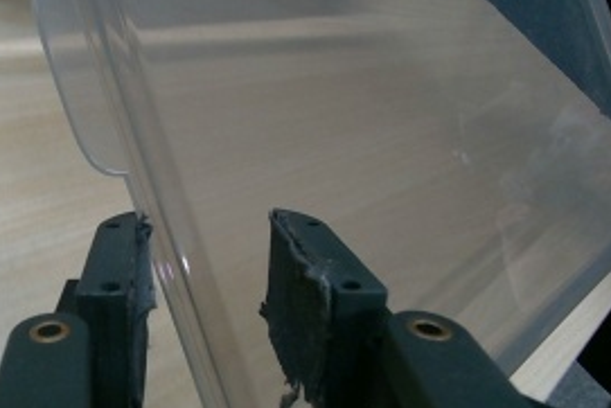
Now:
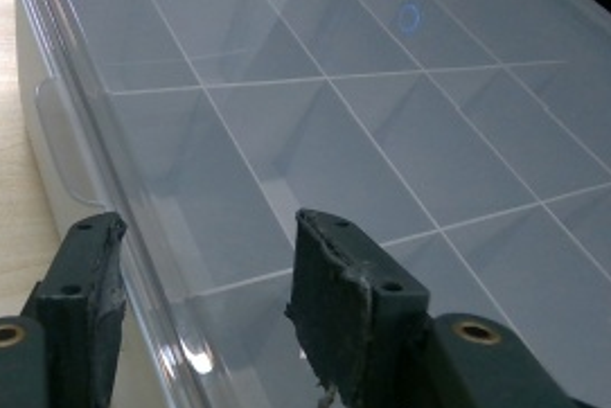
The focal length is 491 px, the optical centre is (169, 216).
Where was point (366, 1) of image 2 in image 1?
out of view
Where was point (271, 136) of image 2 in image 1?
out of view
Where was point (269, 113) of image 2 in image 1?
out of view
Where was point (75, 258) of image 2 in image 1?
on the gripper
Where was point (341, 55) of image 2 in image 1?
out of view
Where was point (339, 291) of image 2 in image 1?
on the gripper
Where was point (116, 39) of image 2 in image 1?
out of view
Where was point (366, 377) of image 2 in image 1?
on the gripper
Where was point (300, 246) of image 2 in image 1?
on the gripper
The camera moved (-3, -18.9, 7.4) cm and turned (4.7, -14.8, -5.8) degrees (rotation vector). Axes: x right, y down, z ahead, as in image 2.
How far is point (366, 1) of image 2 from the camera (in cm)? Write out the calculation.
In image 1: out of view, so can't triangulate
Depth by eye ≈ 23.7 cm
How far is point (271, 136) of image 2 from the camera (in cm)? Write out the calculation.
In image 1: out of view, so can't triangulate
Depth by eye ≈ 16.8 cm
